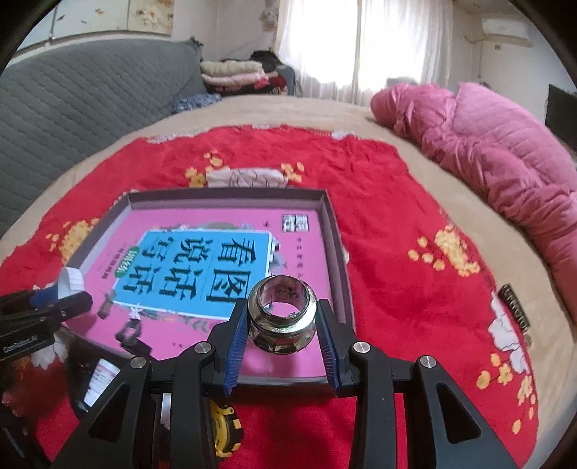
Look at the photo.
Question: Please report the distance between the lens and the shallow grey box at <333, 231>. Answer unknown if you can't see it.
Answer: 22.4 centimeters

